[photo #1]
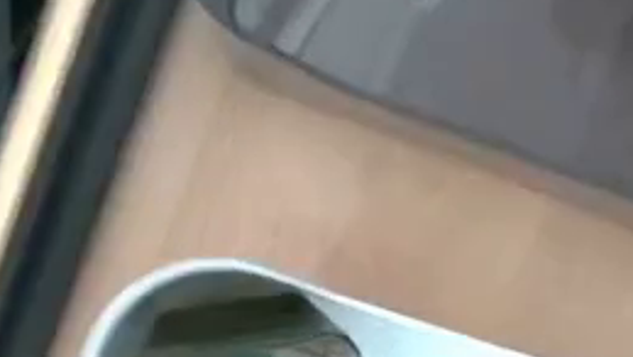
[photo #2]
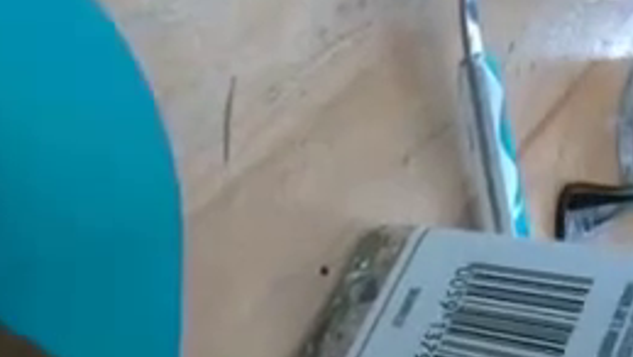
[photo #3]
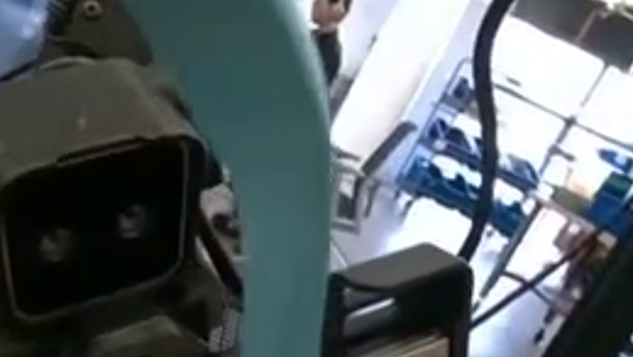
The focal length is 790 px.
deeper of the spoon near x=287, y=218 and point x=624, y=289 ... point x=624, y=289
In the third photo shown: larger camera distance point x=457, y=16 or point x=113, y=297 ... point x=457, y=16
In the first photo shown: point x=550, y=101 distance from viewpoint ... 231 mm
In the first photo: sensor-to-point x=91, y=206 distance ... 206 mm
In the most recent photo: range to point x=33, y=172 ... 149 mm
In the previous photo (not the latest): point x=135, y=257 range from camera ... 94 mm
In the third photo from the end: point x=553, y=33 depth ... 231 mm
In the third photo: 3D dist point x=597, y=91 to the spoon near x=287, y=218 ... 5485 mm
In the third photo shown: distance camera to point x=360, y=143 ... 5348 mm
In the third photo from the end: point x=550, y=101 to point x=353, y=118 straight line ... 53 mm
